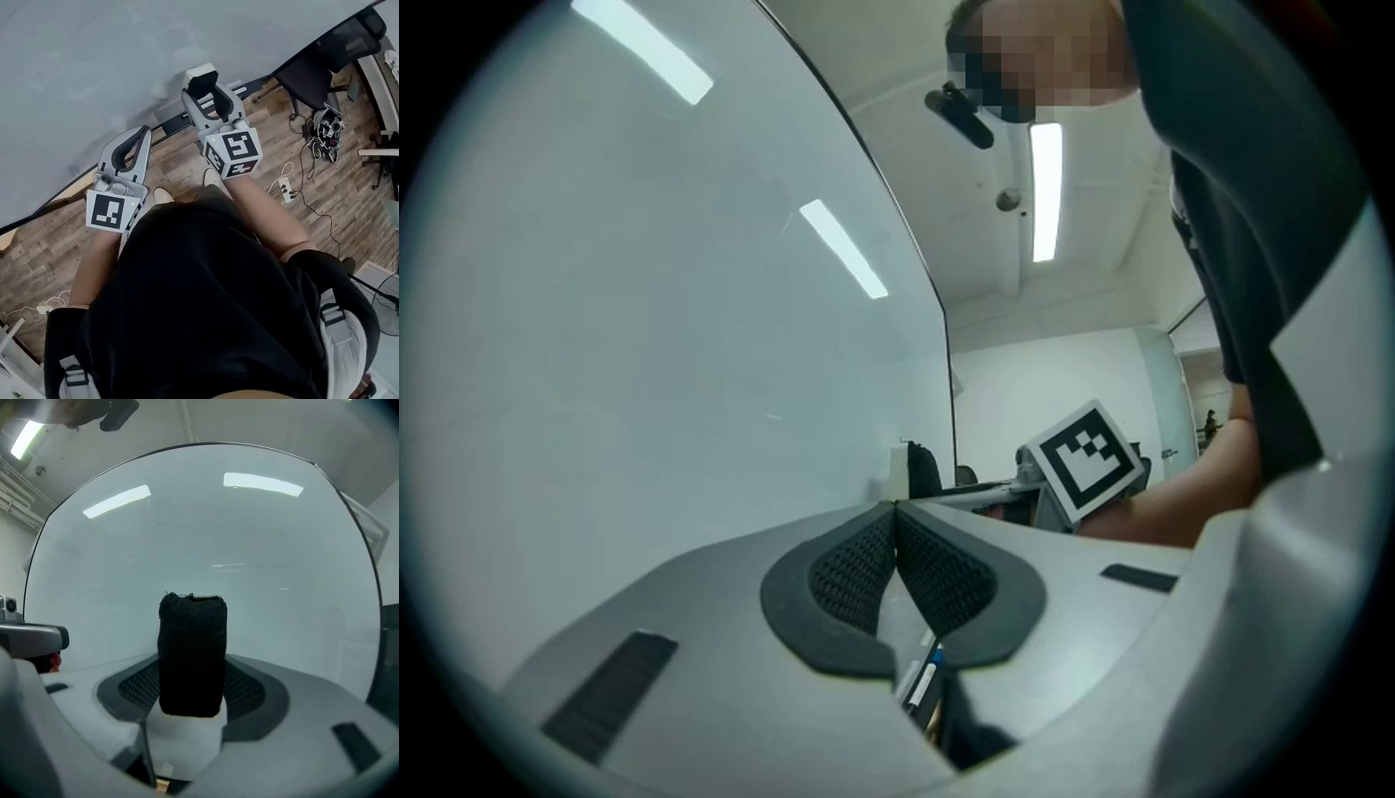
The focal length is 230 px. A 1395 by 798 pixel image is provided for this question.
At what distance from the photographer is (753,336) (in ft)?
0.381

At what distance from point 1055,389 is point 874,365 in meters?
2.842

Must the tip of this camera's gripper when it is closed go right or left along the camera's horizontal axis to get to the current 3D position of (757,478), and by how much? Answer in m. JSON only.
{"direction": "left", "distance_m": 0.080}

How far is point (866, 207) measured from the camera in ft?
0.925

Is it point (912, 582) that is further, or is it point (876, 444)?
point (876, 444)

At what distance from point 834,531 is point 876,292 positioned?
272mm

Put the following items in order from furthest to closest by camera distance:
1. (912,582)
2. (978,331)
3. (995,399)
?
(978,331) > (995,399) > (912,582)

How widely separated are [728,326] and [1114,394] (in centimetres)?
320.6

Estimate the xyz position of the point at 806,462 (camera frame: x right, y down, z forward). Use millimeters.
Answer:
(-58, 44, 144)

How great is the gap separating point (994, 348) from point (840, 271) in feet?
9.991

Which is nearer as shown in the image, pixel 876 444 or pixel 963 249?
pixel 876 444

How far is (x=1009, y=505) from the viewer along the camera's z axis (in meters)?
0.159

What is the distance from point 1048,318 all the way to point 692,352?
3.467 meters

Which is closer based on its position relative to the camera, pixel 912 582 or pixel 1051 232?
pixel 912 582

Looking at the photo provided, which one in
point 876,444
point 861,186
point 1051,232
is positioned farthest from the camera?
point 1051,232

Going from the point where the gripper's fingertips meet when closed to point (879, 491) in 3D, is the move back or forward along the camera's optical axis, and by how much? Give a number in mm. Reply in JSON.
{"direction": "forward", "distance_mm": 122}

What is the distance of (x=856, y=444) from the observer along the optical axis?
0.660ft

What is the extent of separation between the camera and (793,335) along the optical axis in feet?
0.475

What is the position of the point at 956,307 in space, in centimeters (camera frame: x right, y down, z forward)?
(89.8, -130.7, 331.6)

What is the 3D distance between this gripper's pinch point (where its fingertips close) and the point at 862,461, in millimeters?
106

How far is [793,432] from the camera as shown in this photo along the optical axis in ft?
0.447

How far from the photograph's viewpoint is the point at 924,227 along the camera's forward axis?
206.7cm

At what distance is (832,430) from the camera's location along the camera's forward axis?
0.172 metres

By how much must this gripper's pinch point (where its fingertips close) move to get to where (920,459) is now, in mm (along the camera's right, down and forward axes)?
(15, 8, 109)

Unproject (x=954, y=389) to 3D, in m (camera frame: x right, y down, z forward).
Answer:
(0.726, -0.081, 2.842)

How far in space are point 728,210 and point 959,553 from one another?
19.5 centimetres

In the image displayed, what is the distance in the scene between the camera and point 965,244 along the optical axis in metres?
2.249
